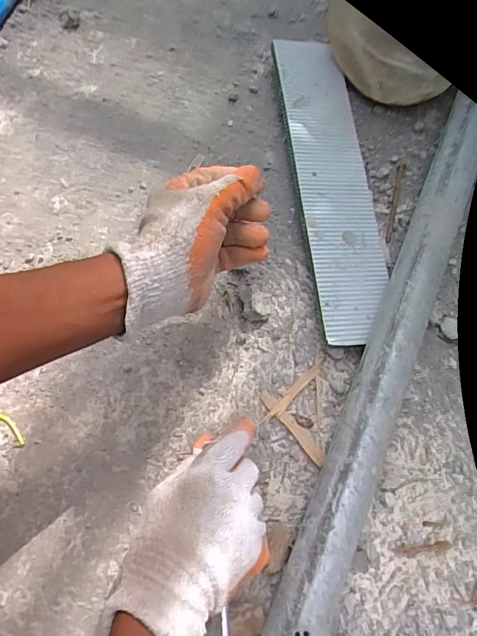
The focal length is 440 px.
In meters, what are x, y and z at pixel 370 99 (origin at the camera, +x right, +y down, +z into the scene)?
(0.168, -0.277, 0.558)

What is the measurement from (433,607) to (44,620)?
352 millimetres

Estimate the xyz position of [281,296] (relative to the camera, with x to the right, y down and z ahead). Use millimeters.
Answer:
(48, -24, 489)

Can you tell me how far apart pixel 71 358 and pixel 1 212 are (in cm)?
20.5

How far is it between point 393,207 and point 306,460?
311 millimetres

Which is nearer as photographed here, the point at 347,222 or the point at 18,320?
the point at 18,320

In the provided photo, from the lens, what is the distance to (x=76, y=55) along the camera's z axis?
0.58m

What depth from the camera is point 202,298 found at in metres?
0.34

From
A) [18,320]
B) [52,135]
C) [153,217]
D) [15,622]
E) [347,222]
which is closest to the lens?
[18,320]

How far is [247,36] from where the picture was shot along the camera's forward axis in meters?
0.62

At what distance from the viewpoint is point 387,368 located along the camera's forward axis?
0.40 meters

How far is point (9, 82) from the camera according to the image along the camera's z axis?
57.0cm

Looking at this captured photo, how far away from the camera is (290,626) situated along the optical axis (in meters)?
0.34

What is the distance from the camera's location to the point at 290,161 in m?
0.54

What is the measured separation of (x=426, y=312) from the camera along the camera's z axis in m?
0.42

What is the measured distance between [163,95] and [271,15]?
22.2 centimetres

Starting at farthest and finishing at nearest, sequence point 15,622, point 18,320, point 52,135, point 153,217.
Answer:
1. point 52,135
2. point 15,622
3. point 153,217
4. point 18,320

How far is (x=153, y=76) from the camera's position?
0.58 meters

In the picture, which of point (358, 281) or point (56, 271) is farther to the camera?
point (358, 281)

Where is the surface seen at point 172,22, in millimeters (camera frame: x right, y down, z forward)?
(-94, -418, 621)

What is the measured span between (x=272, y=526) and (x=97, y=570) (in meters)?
0.17

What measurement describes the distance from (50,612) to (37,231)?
1.290ft
